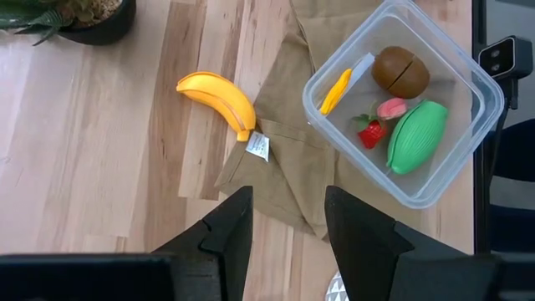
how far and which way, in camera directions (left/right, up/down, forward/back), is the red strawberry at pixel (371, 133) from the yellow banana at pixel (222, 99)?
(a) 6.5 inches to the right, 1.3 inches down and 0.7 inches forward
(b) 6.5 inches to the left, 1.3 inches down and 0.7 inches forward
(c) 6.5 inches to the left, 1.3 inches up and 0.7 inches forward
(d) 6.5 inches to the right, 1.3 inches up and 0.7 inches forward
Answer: a
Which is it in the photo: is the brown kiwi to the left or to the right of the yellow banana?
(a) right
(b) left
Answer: a
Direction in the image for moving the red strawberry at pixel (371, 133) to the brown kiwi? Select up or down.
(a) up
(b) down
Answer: a
